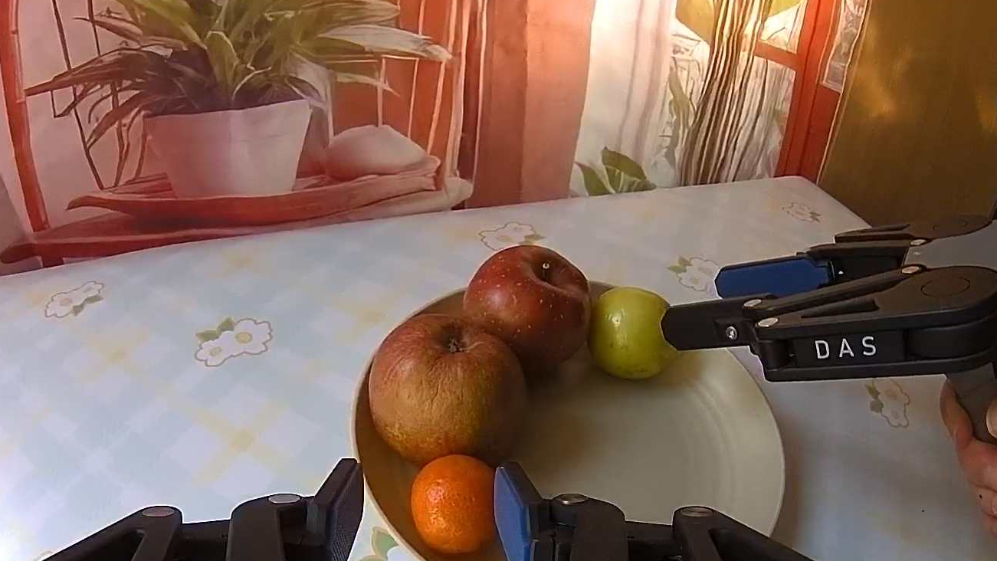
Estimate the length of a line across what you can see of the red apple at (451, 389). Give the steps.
True size ≈ 6.2 cm
Edge pixels: (369, 390), (526, 389)
Apparent size = sqrt((526 - 369)^2 + (390 - 389)^2) = 157 px
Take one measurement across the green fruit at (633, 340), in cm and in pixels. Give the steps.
True size ≈ 4.4 cm
Edge pixels: (633, 287), (633, 378)
Apparent size = 378 - 287 = 91 px
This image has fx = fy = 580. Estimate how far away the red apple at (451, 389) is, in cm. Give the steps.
Depth = focal length * true size / apparent size = 580 * 6.2 / 157 = 22.9 cm
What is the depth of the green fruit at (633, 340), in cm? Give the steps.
Depth = focal length * true size / apparent size = 580 * 4.4 / 91 = 28.0 cm
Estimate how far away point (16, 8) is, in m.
0.306
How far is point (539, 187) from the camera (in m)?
0.560
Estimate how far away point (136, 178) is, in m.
0.442
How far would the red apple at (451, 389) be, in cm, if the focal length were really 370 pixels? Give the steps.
Depth = focal length * true size / apparent size = 370 * 6.2 / 157 = 14.6 cm
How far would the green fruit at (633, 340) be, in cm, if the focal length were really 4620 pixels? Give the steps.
Depth = focal length * true size / apparent size = 4620 * 4.4 / 91 = 223.4 cm
